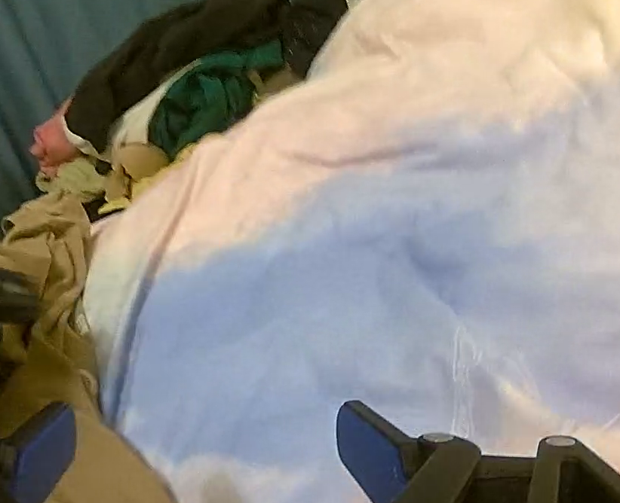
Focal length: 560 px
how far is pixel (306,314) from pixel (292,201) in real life approximately 0.114 m
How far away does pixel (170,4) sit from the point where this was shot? approximately 1.349 m
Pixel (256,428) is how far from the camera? approximately 0.241 m
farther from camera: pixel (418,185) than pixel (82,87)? no
